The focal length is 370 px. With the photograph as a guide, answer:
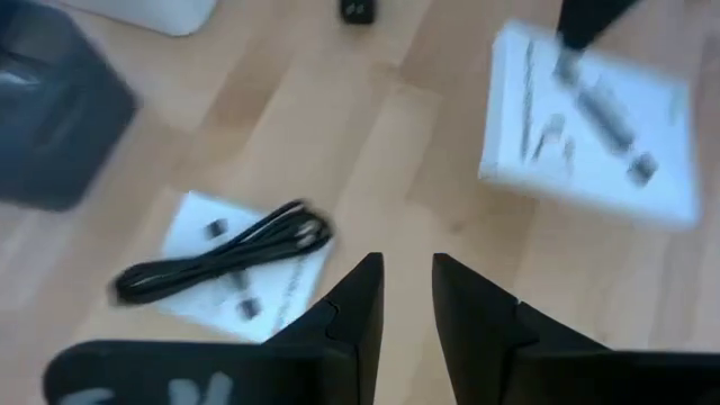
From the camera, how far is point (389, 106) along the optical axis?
306 millimetres

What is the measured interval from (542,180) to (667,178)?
70 mm

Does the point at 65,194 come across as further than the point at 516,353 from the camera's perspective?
Yes

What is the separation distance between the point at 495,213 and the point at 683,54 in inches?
8.89

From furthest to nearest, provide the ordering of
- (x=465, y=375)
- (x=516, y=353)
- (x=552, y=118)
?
(x=552, y=118) → (x=465, y=375) → (x=516, y=353)

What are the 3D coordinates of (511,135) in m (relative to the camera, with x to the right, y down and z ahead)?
(0.073, -0.035, 0.178)

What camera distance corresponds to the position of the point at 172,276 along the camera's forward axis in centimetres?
23.7

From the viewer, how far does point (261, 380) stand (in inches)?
1.41

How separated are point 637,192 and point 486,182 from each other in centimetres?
11.2

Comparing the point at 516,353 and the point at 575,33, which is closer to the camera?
the point at 516,353

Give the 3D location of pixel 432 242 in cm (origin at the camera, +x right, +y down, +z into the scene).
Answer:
(5.1, 2.6, 27.0)

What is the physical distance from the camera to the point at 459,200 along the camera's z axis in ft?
0.916

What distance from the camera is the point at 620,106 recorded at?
19.4 cm

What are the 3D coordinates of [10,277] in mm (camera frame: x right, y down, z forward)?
(-268, 54, 275)

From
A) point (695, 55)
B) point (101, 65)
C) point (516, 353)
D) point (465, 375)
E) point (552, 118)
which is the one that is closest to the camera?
point (516, 353)

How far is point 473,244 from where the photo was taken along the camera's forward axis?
26.9 cm

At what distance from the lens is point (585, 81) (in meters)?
0.196

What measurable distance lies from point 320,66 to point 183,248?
0.188m

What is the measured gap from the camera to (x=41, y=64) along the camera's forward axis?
0.791 feet

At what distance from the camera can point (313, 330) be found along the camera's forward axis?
0.062 m

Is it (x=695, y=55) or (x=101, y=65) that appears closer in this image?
(x=101, y=65)

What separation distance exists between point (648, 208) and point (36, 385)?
1.291ft

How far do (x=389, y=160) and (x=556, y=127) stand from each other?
0.435 ft
